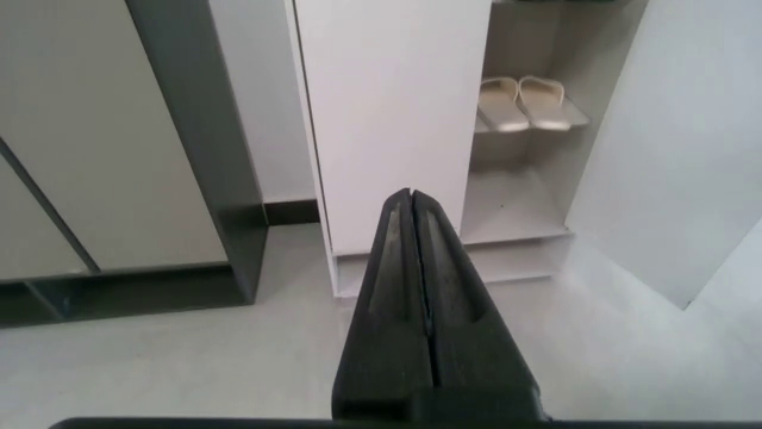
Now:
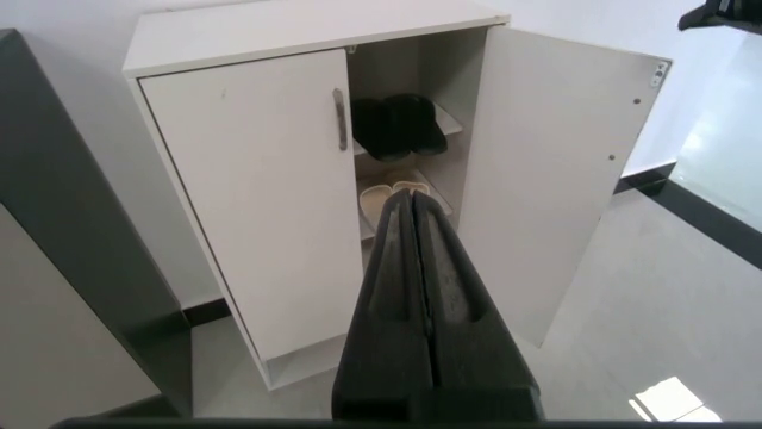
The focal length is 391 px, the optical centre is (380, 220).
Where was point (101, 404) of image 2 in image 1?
[170, 256]
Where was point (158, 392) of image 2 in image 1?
[225, 261]
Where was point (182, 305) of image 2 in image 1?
[265, 199]
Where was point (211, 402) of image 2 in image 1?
[272, 297]
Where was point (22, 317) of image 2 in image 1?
[112, 116]
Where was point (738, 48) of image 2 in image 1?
out of view
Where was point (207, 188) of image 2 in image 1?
out of view
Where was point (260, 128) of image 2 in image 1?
out of view
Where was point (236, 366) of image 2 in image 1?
[305, 270]
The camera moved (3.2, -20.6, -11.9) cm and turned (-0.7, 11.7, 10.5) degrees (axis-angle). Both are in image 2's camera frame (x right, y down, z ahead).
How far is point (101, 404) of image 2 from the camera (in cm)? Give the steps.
Same point in image 1: (170, 256)
Lens distortion: small
Without the rotation = (170, 256) rotated by (0.7, -11.7, -10.5) degrees = (66, 307)
Disparity in y = 307 - 404 = -97 px
Pixels from centre = 307 - 220 = 87 px
Depth = (focal length * move down - pixels from centre * move ahead) / disparity = (391 * (-20.6) - 87 * (-11.9)) / (-97) = (-8054.6 - (-1035.3)) / (-97) = -7019.3 / (-97) = 72.4 cm
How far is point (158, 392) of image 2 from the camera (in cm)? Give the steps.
Same point in image 1: (225, 261)
Lens distortion: small
Without the rotation = (225, 261) rotated by (0.7, -11.7, -10.5) degrees = (135, 299)
Disparity in y = 299 - 392 = -93 px
Pixels from centre = 299 - 220 = 79 px
Depth = (focal length * move down - pixels from centre * move ahead) / disparity = (391 * (-20.6) - 79 * (-11.9)) / (-93) = (-8054.6 - (-940.1)) / (-93) = -7114.5 / (-93) = 76.5 cm
